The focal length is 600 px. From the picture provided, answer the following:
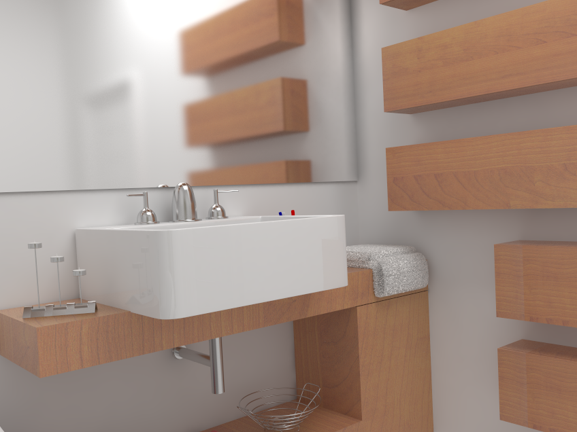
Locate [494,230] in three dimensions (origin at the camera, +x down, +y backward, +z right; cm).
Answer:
(5, -219, 74)

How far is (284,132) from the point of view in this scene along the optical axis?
239 cm

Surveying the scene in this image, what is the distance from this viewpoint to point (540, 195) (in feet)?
6.18

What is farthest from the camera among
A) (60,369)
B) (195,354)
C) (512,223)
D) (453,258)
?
(453,258)

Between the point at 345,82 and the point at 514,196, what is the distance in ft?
3.20

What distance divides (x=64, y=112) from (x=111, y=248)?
0.48 metres

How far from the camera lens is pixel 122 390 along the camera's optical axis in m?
1.95

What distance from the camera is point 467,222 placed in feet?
7.45

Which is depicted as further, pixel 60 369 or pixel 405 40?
pixel 405 40

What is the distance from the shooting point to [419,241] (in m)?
2.44

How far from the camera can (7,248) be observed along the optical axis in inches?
67.7

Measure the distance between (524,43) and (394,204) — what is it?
728 mm

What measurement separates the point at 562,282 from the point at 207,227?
3.62 feet

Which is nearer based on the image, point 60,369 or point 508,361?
point 60,369

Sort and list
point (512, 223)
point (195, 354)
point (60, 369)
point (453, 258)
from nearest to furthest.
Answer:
1. point (60, 369)
2. point (195, 354)
3. point (512, 223)
4. point (453, 258)

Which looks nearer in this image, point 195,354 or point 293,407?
point 195,354

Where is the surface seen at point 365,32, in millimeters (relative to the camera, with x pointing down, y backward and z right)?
(-785, -2593, 326)

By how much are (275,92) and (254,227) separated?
910 millimetres

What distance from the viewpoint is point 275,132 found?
7.76ft

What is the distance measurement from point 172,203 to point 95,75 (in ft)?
1.53

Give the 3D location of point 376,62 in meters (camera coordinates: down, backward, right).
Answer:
(-0.65, -2.56, 0.37)

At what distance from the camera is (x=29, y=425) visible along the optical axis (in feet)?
5.75

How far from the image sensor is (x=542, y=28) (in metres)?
1.85
